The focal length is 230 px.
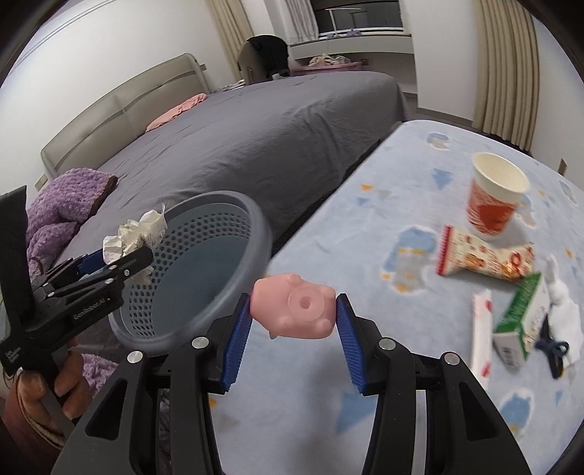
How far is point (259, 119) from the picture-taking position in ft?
1.770

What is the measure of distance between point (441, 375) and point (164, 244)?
0.424 m

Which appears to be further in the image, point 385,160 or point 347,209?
point 385,160

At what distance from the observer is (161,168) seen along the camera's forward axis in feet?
1.607

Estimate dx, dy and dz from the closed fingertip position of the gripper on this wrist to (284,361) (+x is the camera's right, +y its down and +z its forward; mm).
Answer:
(-8, 55, 39)

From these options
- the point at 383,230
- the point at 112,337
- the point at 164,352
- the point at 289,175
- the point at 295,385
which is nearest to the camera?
the point at 295,385

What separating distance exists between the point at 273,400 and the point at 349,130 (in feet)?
2.520

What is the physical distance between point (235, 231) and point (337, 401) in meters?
0.310

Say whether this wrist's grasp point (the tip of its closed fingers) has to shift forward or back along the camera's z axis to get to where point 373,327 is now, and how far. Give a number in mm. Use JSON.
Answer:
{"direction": "back", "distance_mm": 46}

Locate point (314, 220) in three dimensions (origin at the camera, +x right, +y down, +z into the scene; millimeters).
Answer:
(25, -34, 262)

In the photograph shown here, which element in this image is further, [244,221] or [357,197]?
[244,221]

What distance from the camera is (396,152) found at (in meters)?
0.325

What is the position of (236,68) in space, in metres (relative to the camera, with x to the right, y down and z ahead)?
(-0.726, -2.303, 2.092)

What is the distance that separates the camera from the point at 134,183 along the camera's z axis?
503mm

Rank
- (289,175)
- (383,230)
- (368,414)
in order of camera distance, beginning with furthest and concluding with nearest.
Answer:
(289,175) → (383,230) → (368,414)

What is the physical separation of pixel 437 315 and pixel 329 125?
615mm

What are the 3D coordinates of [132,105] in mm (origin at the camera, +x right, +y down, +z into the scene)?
(-1539, -1379, 1384)

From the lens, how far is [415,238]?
0.699ft

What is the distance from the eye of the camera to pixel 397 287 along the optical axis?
0.185 metres

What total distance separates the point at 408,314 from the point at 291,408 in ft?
0.399

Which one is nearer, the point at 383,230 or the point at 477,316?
the point at 477,316

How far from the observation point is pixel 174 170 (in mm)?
446

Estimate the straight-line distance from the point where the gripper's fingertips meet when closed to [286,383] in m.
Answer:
0.075

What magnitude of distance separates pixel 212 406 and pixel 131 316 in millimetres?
209

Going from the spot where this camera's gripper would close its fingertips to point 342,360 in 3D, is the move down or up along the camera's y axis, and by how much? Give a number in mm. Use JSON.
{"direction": "down", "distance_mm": 51}

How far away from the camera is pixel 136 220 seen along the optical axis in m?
0.365

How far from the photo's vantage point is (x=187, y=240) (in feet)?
1.273
